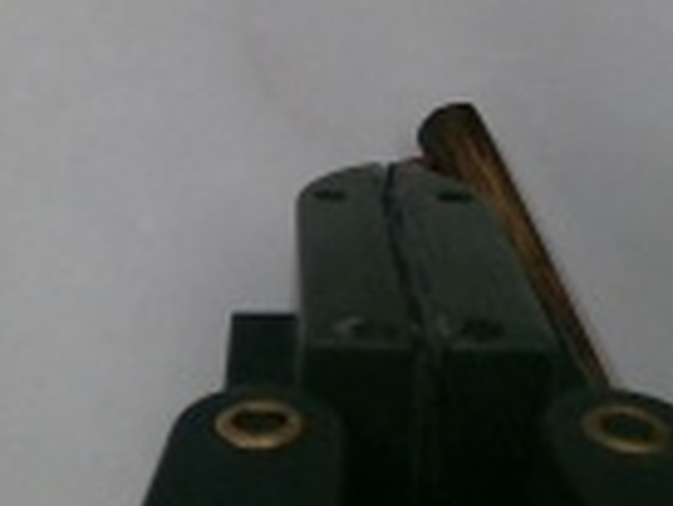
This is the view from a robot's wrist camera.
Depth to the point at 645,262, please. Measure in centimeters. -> about 11.7 centimeters
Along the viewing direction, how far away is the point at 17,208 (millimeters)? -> about 118 millimeters
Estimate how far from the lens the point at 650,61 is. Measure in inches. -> about 4.9 inches
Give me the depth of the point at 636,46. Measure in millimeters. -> about 125 millimeters
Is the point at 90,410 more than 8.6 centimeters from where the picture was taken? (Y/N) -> Y
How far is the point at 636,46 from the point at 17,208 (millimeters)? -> about 74 millimeters
